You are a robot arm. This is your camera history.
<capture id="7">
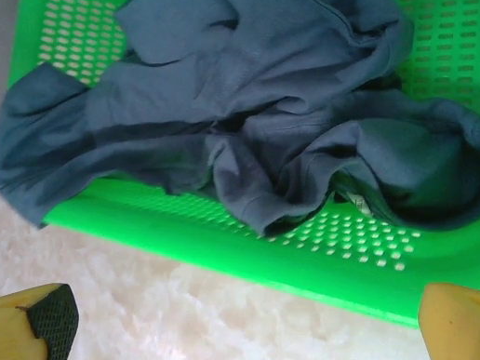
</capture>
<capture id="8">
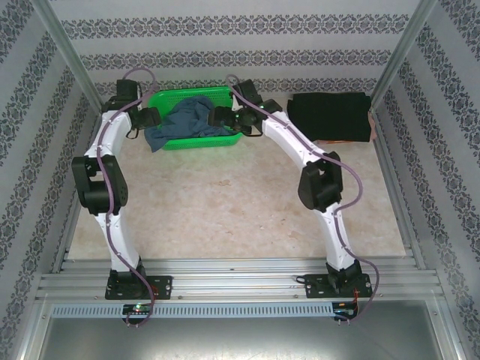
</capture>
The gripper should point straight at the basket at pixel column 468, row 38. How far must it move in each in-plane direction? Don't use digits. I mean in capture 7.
Right: thirteen centimetres; up: five centimetres

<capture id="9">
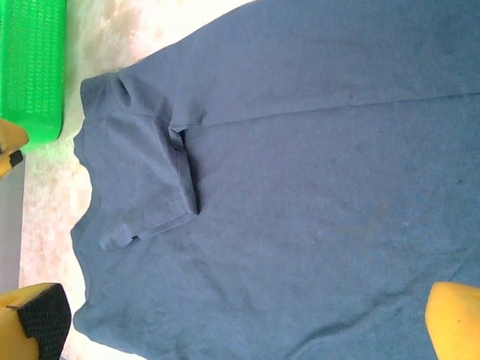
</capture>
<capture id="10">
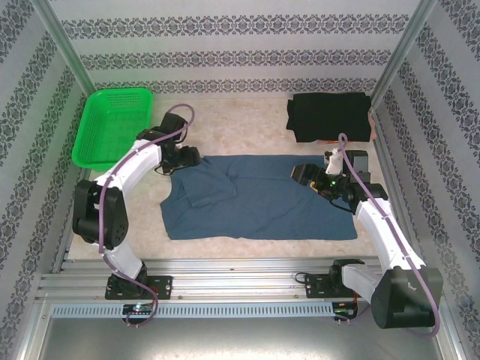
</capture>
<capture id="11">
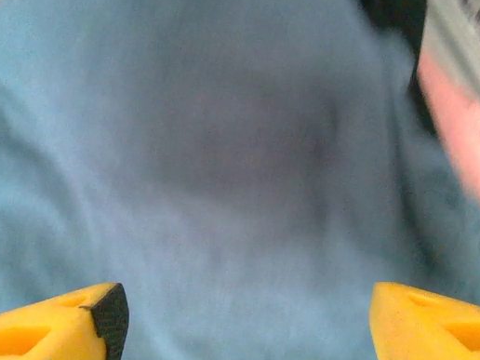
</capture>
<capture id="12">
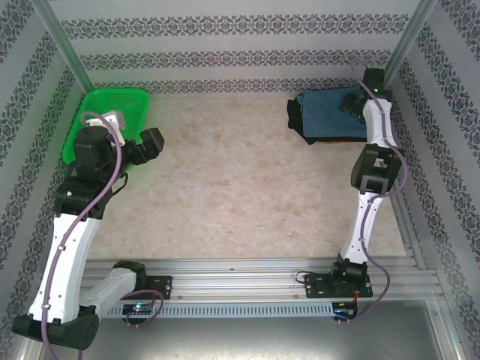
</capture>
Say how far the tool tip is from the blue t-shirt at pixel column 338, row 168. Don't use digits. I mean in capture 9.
Seventeen centimetres

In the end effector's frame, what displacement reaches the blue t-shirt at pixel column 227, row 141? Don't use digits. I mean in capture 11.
Left: one centimetre; up: one centimetre; forward: eight centimetres

